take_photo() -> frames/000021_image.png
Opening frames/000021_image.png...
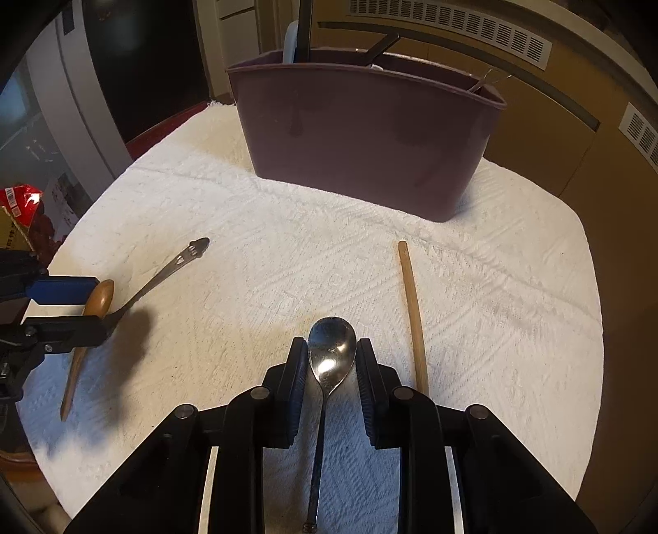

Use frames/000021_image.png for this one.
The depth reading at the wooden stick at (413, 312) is 143mm.
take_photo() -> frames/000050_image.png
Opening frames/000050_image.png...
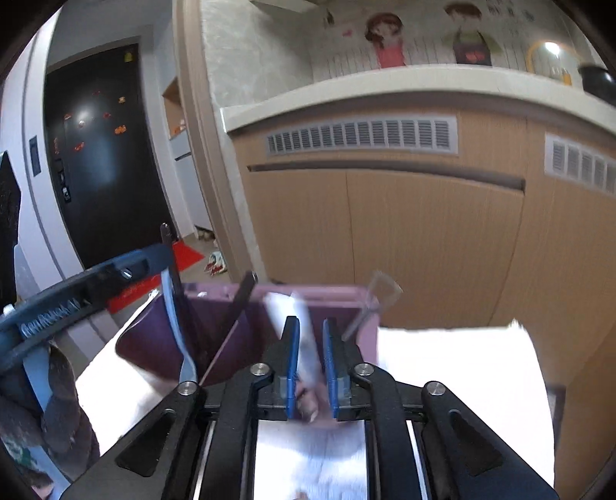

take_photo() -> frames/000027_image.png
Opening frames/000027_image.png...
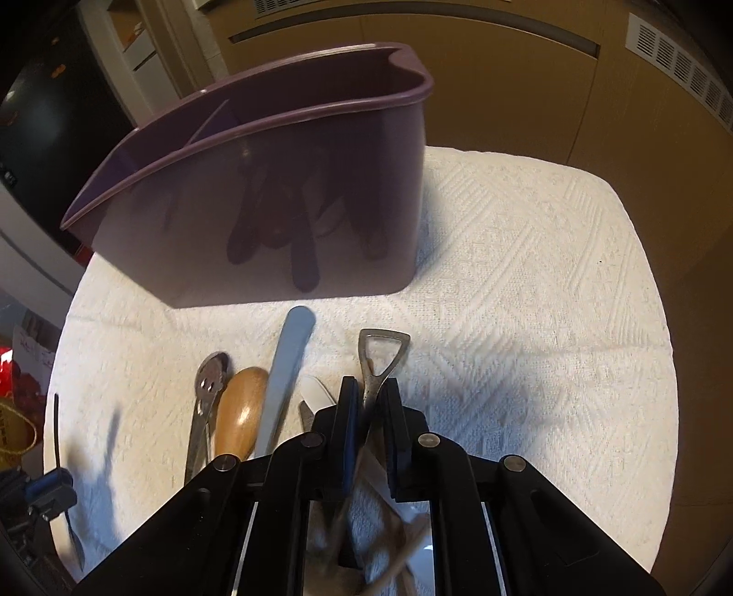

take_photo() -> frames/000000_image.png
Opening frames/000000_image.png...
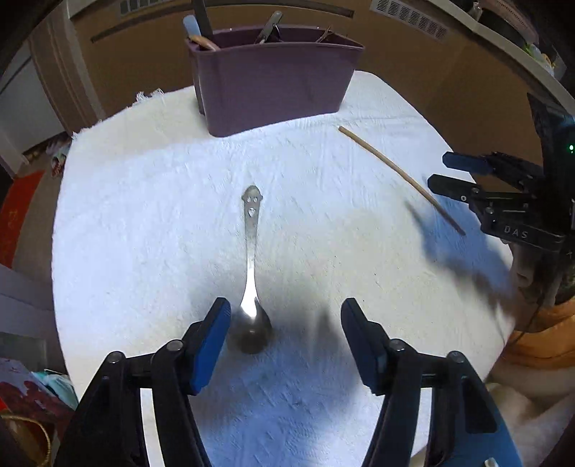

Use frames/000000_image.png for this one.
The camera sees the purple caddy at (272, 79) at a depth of 173mm.
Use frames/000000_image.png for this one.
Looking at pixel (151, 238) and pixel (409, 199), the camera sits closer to pixel (151, 238).
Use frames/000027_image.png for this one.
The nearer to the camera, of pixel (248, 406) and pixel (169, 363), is pixel (248, 406).
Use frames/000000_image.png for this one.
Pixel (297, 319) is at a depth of 158mm.
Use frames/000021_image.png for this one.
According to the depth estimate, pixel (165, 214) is 192mm from the camera.
